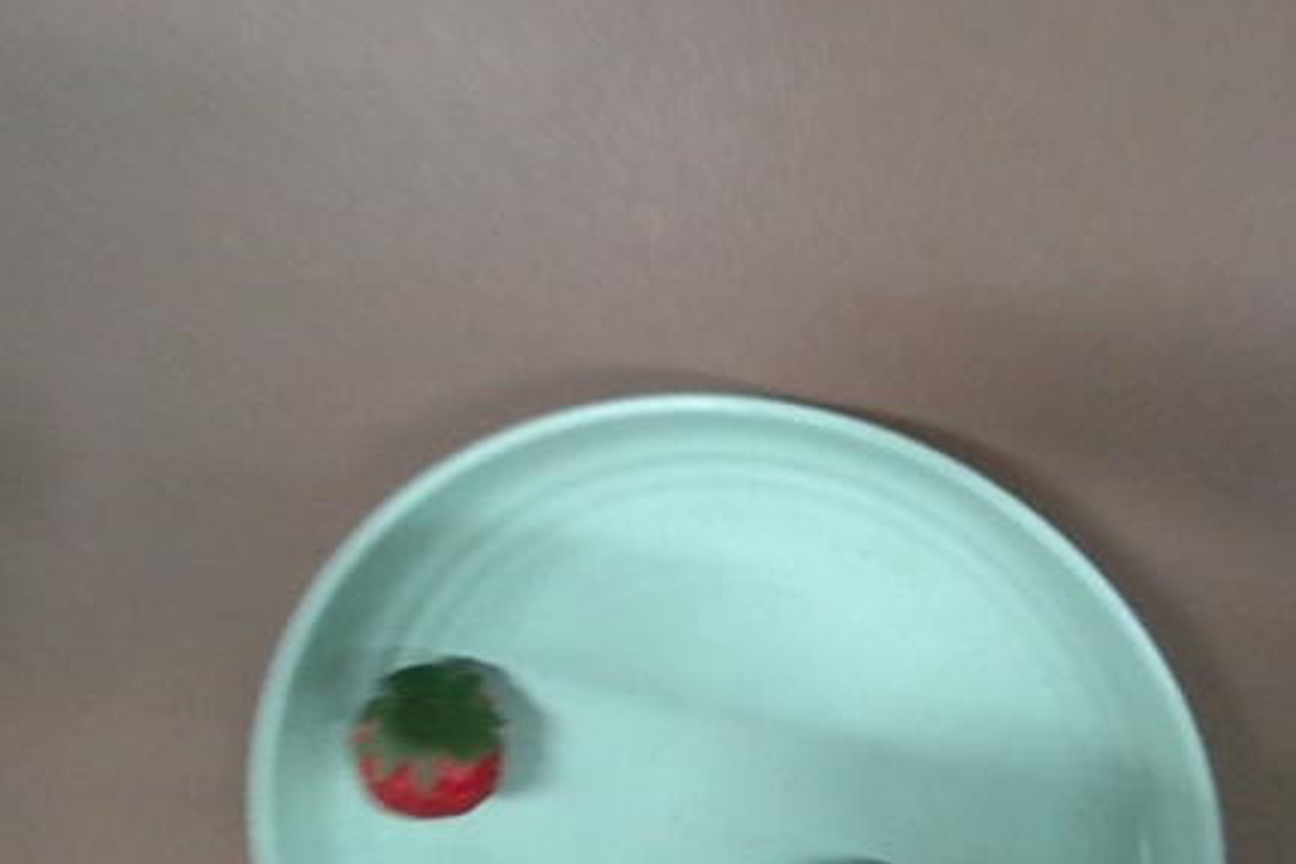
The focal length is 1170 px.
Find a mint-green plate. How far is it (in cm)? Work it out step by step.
Pixel: (808, 663)
Edges: (252, 823), (1218, 823)
Size in the image = 1218 - 252 = 966 px
Physical size ≈ 20.5 cm
Distance from the camera = focal length × physical size / size in the image = 1170 × 20.5 / 966 = 24.8 cm
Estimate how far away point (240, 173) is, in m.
0.25
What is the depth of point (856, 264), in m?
0.24
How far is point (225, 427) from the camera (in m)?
0.27
